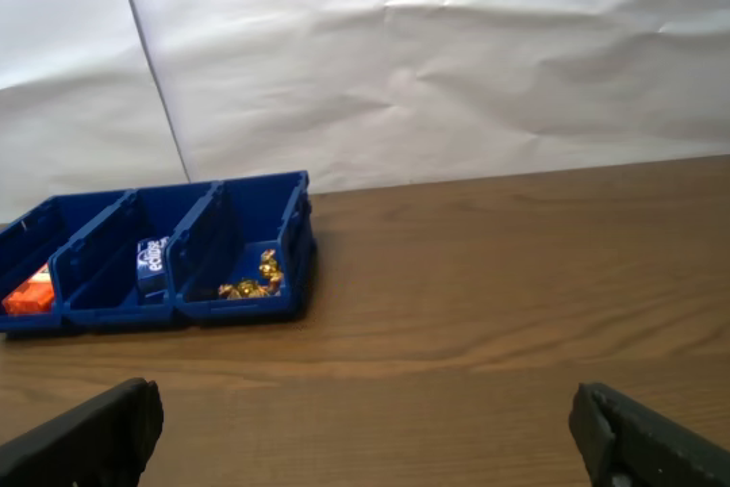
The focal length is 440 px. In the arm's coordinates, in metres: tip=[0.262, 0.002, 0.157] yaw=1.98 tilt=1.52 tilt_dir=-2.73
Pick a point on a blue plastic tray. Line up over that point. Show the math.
Blue plastic tray: at (230, 218)
Spot straight below the gripper: below the image
Error right in the image: about -0.172 m
Error up in the image: about 0.352 m
Image right, in the arm's axes = (cos(yaw), sin(yaw)) = (cos(1.98), sin(1.98)) = (-0.398, 0.917)
Image up, in the arm's axes = (-sin(yaw), cos(yaw)) = (-0.917, -0.398)
Move = error right * image right + error up * image up = -0.172 * (-0.398, 0.917) + 0.352 * (-0.917, -0.398) = (-0.254, -0.298) m
Goal = tip + move = (0.262, 0.002) + (-0.254, -0.298) = (0.008, -0.296) m
Length of the move = sqrt((-0.254)^2 + (-0.298)^2) = 0.392 m
Lined up before moving (within 0.02 m)? 0.392 >= 0.02, so no
